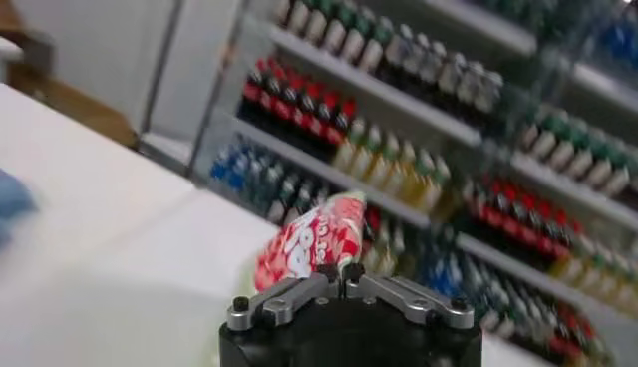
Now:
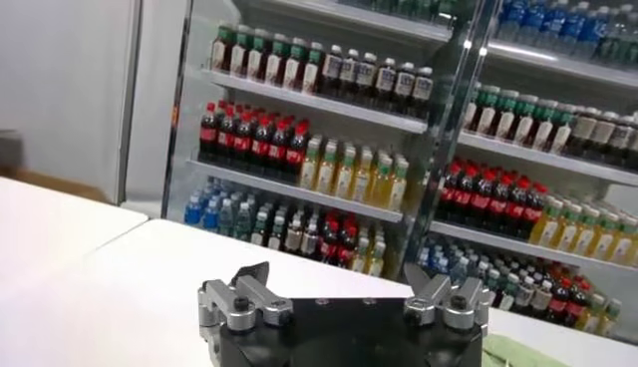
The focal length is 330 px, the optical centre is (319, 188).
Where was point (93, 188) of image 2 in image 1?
[117, 113]
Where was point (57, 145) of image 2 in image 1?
[89, 60]
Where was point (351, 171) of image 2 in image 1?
[389, 164]
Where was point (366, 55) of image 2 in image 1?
[435, 43]
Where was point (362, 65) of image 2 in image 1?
[429, 55]
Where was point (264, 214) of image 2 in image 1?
[290, 186]
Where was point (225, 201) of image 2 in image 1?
[254, 164]
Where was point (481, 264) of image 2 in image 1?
[493, 285]
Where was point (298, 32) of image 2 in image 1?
[367, 0]
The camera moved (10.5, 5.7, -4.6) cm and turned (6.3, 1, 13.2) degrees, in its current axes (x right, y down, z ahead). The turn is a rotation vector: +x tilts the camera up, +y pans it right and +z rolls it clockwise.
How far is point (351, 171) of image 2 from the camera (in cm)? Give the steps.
Match in image 1: (389, 164)
Lens distortion: small
Without the rotation = (389, 164) rotated by (-6.3, -1, -13.2) degrees = (380, 185)
Shift in x = 380 − 351 = 29 px
Pixels from centre = 380 − 319 = 61 px
Depth = (focal length × move right − pixels from centre × move ahead) / shift = (330 × 10.5 − 61 × (-4.6)) / 29 = (3465 − (-280.6)) / 29 = 3745.6 / 29 = 129.2 cm
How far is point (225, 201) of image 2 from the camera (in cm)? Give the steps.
Match in image 1: (254, 164)
Lens distortion: small
Without the rotation = (254, 164) rotated by (-6.3, -1, -13.2) degrees = (248, 216)
Shift in x = 248 − 225 = 23 px
Pixels from centre = 248 − 319 = -71 px
Depth = (focal length × move right − pixels from centre × move ahead) / shift = (330 × 10.5 − (-71) × (-4.6)) / 23 = (3465 − 326.6) / 23 = 3138.4 / 23 = 136.5 cm
